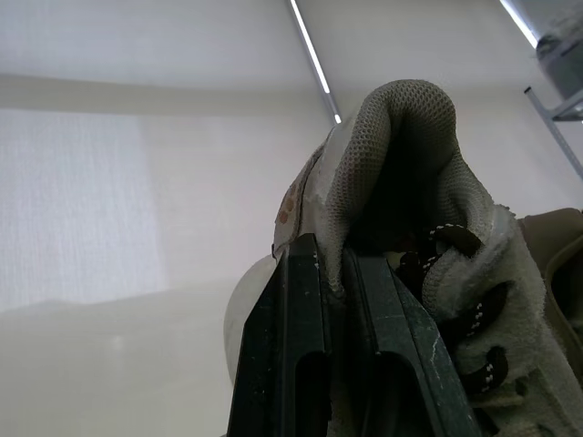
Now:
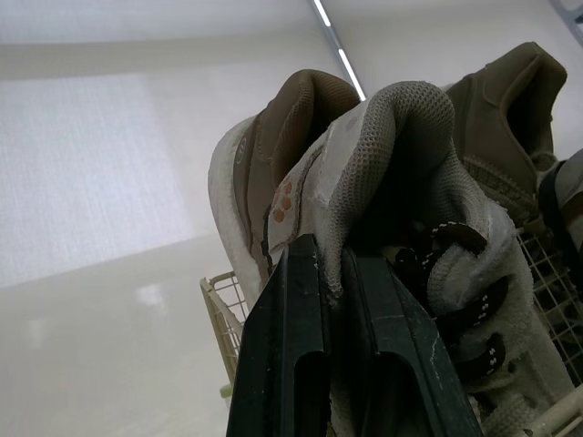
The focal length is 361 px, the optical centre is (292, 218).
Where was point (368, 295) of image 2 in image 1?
on the gripper
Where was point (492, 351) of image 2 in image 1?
on the gripper
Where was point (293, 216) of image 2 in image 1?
on the gripper
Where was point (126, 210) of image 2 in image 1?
[102, 260]
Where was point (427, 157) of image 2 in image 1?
on the gripper
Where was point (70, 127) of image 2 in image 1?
[56, 165]
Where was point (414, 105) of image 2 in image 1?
on the gripper
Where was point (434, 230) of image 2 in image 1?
on the gripper
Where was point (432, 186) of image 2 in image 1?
on the gripper
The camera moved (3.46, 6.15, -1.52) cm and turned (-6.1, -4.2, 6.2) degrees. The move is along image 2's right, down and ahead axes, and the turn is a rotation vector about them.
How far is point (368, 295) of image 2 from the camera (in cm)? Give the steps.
In image 1: it moves with the camera, so can't triangulate
Depth ~ 6.9 cm
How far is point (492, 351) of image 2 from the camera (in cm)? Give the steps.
In image 1: it moves with the camera, so can't triangulate
Depth ~ 7.9 cm
